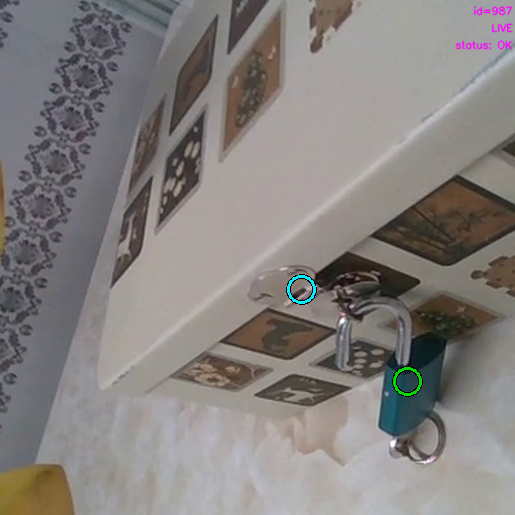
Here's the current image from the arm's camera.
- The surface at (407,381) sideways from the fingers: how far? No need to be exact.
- 30 millimeters to the right
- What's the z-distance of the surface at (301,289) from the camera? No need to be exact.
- 158 millimeters
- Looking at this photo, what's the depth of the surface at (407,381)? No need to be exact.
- 179 millimeters
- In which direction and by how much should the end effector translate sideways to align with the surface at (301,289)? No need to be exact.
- 1 millimeter to the left
